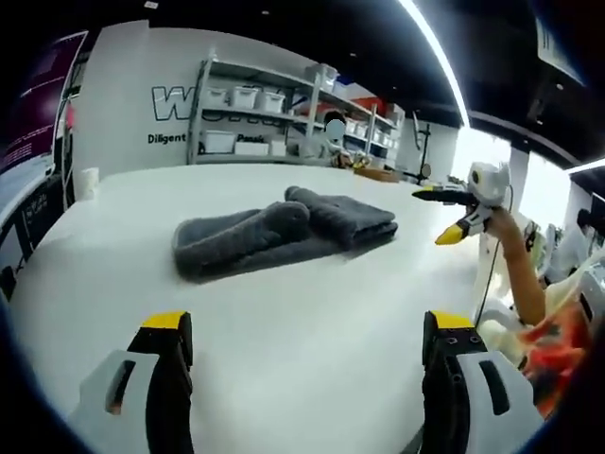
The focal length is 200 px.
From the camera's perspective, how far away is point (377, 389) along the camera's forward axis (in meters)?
0.11

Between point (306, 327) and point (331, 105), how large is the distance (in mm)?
3841

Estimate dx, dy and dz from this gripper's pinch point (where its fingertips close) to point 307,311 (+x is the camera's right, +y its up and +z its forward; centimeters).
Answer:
(0.4, -3.1, 5.7)

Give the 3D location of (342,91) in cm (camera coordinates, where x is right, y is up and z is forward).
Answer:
(59.8, 221.7, 270.7)

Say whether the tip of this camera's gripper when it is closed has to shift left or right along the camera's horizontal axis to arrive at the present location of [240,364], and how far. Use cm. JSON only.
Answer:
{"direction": "left", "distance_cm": 4.6}

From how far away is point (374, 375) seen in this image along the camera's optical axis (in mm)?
118

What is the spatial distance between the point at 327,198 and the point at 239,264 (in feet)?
0.71

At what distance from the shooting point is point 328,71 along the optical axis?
2350mm

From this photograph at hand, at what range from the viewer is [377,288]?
22.8 cm

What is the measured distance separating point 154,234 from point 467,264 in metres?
0.58

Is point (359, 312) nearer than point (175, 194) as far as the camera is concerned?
Yes

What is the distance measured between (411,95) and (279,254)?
5.25m

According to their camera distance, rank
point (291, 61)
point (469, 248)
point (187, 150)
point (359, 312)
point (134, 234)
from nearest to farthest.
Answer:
point (359, 312)
point (134, 234)
point (469, 248)
point (187, 150)
point (291, 61)

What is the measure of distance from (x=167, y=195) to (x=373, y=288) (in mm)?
513

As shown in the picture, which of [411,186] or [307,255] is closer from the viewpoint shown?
[307,255]

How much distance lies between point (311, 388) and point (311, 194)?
303 millimetres

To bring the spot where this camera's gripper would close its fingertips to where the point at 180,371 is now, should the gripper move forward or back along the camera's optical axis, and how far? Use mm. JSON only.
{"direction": "back", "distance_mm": 68}

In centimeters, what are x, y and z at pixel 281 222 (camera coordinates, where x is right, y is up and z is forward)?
(-3.3, 0.5, 26.1)

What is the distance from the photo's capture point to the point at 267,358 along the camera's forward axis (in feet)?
0.41

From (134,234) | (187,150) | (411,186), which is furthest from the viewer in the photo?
(187,150)

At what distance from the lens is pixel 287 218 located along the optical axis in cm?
26.6

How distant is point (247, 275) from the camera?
0.708ft

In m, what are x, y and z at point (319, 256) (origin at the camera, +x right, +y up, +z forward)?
(0.019, -0.042, 0.279)

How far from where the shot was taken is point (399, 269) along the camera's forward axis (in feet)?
0.90

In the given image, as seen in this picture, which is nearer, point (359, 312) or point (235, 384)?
point (235, 384)

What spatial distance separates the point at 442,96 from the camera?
2.97m

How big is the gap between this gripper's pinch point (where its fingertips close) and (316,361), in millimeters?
55
